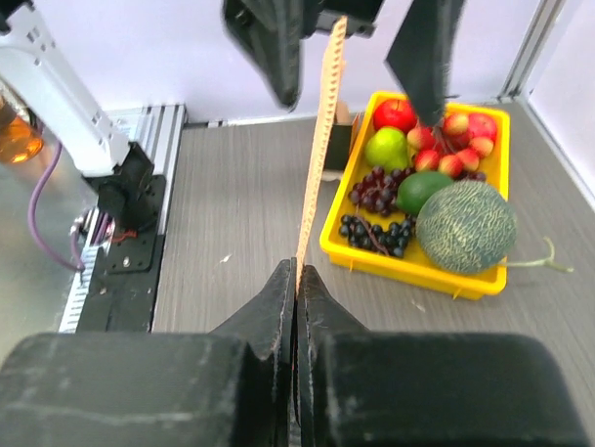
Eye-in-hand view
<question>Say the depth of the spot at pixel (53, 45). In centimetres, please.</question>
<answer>41.6 cm</answer>
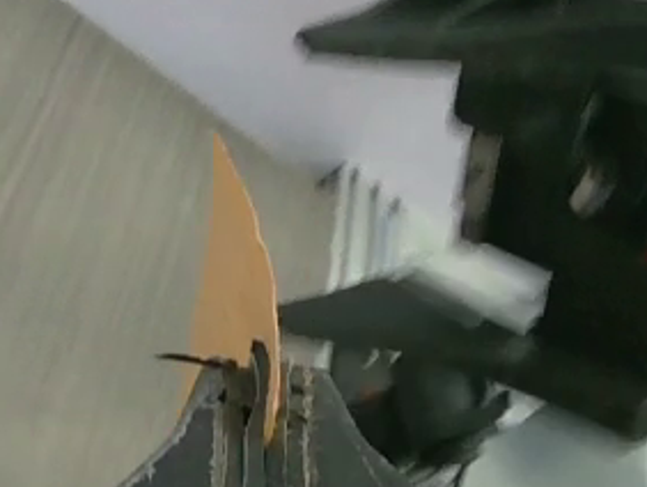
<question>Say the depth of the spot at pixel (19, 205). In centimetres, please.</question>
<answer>62.0 cm</answer>
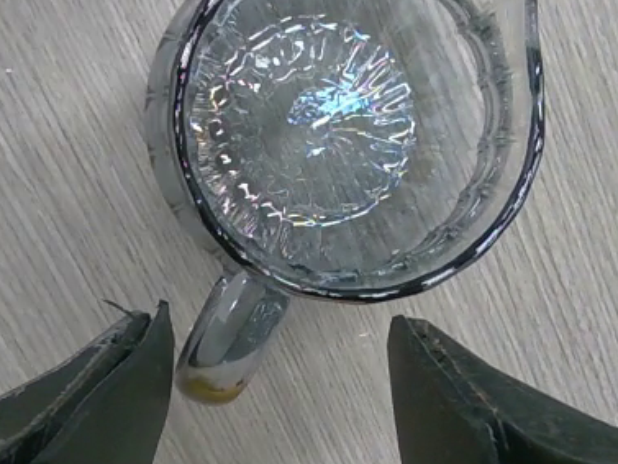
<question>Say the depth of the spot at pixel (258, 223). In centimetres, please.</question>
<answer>21.3 cm</answer>
